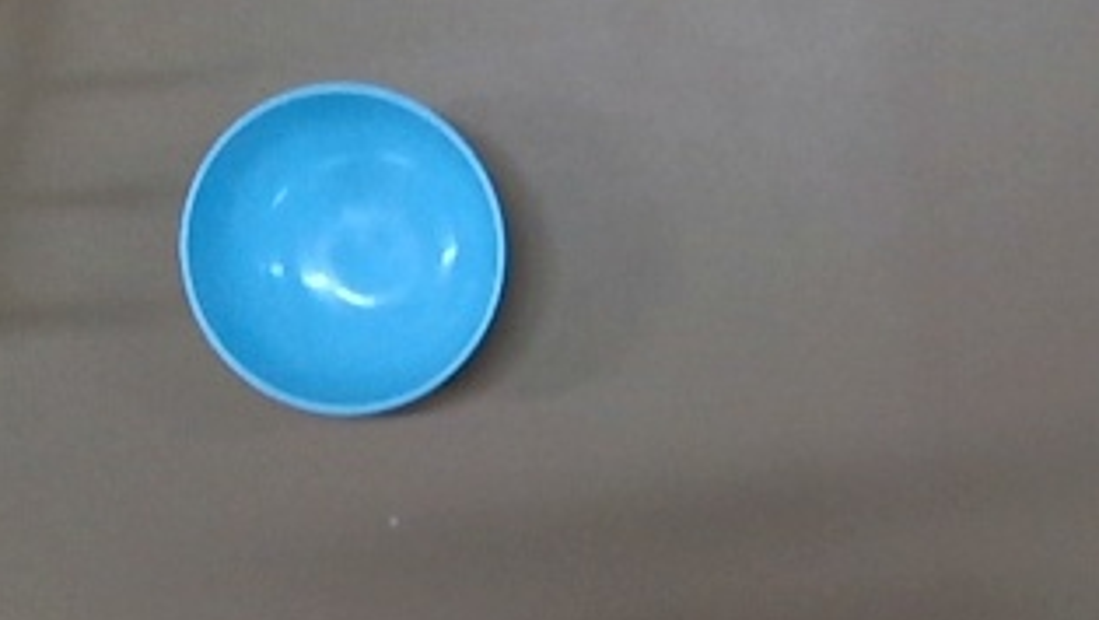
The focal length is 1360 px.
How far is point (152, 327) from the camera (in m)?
0.610
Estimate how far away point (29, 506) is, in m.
0.619
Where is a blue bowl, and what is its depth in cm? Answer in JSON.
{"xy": [341, 225], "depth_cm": 59.0}
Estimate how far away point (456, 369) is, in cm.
60.6
